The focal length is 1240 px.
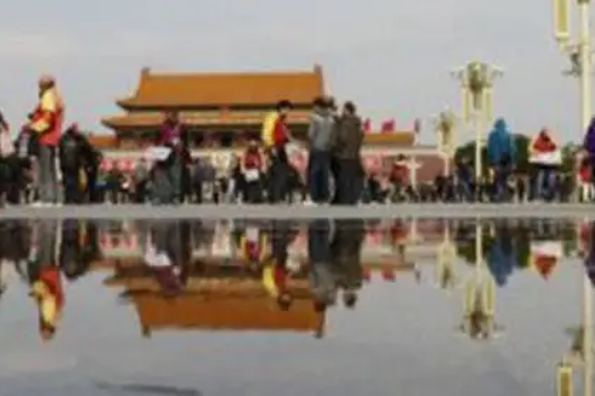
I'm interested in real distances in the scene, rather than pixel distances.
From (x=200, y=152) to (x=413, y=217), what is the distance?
52239 millimetres

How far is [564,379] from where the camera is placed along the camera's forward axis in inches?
79.8

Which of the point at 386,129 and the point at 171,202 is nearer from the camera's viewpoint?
the point at 171,202

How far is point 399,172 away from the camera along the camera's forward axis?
3080 cm

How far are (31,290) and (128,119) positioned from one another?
62.2m

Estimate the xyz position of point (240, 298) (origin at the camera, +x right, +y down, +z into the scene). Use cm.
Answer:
(-16, 28, 345)

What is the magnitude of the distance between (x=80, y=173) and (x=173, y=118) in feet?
13.4

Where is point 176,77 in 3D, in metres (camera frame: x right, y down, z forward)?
(-6.72, -6.72, 69.10)

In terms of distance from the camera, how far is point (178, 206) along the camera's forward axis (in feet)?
55.5

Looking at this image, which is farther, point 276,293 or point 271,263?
point 271,263

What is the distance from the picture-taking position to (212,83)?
6877 cm

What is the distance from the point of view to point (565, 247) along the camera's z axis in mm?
5532

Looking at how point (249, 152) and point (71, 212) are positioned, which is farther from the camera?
point (249, 152)

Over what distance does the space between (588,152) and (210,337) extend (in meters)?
18.0

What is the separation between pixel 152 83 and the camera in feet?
225

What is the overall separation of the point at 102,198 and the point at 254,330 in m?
32.0

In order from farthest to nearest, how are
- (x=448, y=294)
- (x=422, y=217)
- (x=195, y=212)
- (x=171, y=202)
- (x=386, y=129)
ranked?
1. (x=386, y=129)
2. (x=171, y=202)
3. (x=195, y=212)
4. (x=422, y=217)
5. (x=448, y=294)

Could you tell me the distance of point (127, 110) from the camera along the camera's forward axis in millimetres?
67115

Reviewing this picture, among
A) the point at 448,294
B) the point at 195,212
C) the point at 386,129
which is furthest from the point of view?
the point at 386,129

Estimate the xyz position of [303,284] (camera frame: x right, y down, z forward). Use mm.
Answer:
(18, 266, 3817)

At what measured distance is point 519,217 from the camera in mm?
10098

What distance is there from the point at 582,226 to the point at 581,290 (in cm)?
437

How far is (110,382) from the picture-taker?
2066mm
